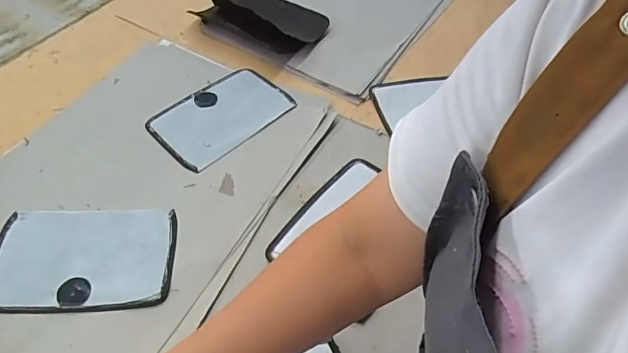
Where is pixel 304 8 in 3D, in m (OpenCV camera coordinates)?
(-0.021, -0.342, 0.907)

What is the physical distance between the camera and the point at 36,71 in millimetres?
748

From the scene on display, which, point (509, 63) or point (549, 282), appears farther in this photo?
point (509, 63)

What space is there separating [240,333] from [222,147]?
0.38m

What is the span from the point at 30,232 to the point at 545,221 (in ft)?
1.92

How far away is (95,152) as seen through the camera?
0.64 meters

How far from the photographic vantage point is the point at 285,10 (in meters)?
0.90

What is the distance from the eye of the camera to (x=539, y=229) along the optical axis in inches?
7.88

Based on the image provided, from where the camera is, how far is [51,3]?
2.770ft

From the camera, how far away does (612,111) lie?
18.9 cm

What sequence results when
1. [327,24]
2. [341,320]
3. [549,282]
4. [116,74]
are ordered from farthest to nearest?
[327,24] > [116,74] > [341,320] > [549,282]

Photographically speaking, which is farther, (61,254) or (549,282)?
(61,254)

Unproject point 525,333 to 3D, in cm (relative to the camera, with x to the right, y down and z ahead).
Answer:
(8.9, 6.6, 20.0)

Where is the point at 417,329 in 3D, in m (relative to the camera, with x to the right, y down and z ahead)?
(0.117, 0.174, 0.533)

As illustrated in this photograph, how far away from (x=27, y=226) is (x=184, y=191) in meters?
0.20

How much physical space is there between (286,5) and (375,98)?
29.6 cm

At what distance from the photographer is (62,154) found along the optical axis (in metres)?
0.64

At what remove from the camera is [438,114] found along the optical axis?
0.28 metres

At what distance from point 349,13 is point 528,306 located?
2.592 ft

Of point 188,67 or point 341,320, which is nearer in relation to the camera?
point 341,320

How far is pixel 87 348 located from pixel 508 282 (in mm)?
461

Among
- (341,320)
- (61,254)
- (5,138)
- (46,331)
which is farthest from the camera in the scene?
(5,138)

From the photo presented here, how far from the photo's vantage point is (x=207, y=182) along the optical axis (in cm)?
64.3
